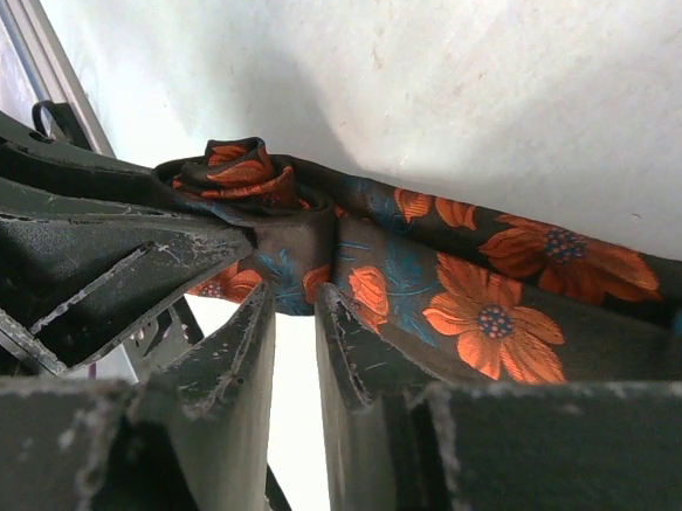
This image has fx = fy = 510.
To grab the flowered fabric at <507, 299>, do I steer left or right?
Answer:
Right
